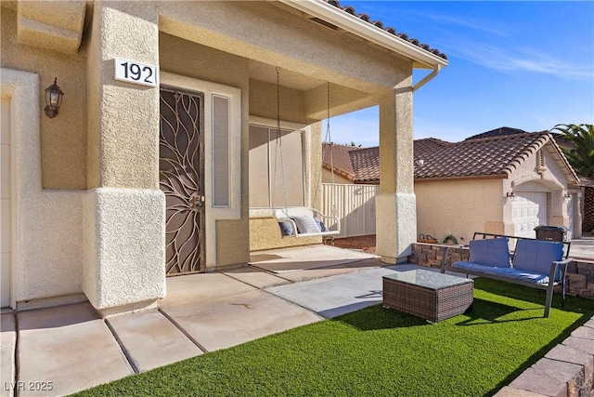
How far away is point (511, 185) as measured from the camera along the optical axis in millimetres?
13320

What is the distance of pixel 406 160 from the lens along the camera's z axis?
27.1 ft

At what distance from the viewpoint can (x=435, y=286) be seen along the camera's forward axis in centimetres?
446

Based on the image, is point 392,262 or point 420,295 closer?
point 420,295

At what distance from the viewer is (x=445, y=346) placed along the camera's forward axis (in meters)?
3.71

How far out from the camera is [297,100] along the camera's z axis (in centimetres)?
1079

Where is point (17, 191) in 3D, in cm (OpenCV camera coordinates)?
(-387, -9, 474)

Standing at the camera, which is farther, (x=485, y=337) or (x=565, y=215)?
(x=565, y=215)

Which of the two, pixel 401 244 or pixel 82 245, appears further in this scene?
pixel 401 244

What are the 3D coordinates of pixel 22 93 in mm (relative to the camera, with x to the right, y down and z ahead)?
(-3775, -1443, 4723)

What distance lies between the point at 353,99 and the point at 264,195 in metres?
3.59

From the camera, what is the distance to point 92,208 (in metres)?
4.44

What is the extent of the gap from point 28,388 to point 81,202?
2.89 m

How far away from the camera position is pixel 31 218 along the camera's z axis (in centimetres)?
475

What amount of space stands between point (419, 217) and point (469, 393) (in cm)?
1362

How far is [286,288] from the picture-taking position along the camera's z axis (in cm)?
600

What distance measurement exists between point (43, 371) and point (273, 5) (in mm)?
5947

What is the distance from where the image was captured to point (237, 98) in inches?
310

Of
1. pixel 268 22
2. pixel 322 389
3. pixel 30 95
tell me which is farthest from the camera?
pixel 268 22

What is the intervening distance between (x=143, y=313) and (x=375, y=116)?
7.28 m

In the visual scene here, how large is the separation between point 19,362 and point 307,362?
9.14 feet

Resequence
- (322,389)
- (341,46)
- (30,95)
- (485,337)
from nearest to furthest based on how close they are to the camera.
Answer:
(322,389) → (485,337) → (30,95) → (341,46)

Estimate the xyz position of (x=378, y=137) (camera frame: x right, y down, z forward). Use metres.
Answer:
(2.01, -1.52, 8.49)
